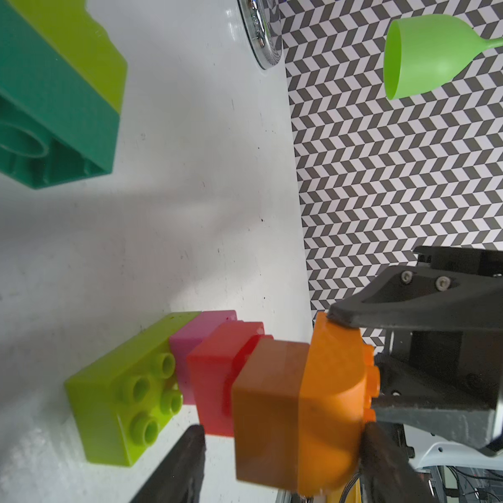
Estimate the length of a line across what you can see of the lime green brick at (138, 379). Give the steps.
Physical size ≈ 3.4 cm
Endpoints: (118, 347), (166, 422)
Apparent size = sqrt((166 - 118)^2 + (422 - 347)^2) = 89 px
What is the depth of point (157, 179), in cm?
14.8
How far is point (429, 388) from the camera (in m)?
0.14
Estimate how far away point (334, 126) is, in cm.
59.6
